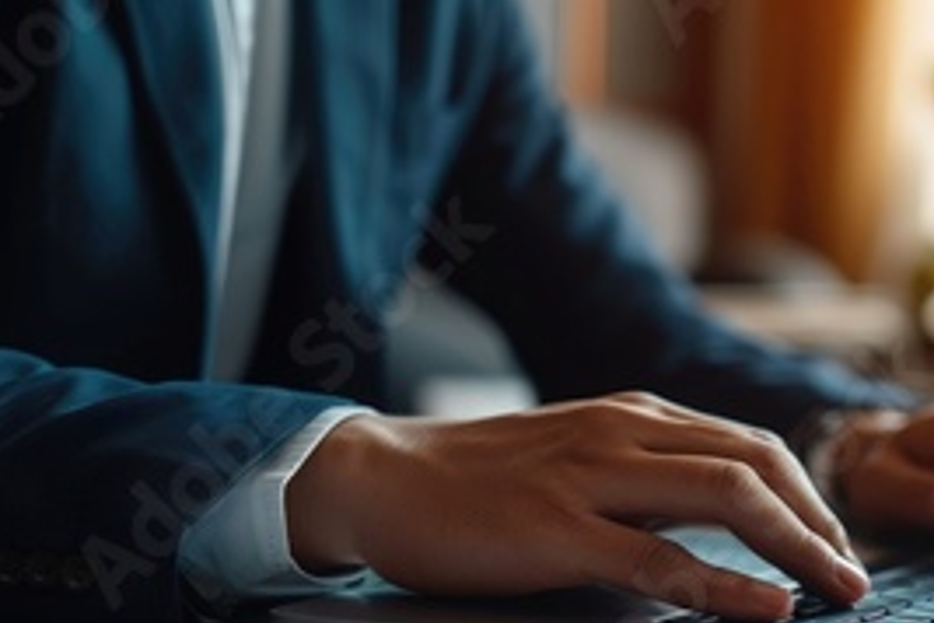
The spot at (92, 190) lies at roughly 47.6 inches from the camera.
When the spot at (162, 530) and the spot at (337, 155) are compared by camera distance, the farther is the spot at (337, 155).
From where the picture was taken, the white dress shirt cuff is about 36.9 inches away.
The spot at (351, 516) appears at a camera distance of 37.0 inches.
